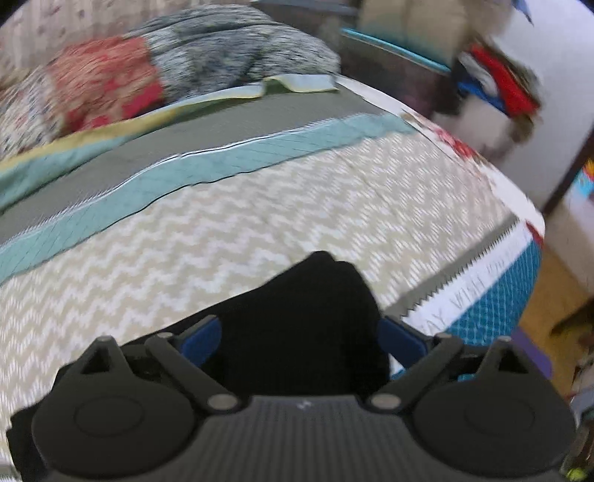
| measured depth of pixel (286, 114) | 503 millimetres |
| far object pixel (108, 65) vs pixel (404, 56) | Pixel (404, 56) |
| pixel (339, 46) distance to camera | 717 millimetres |
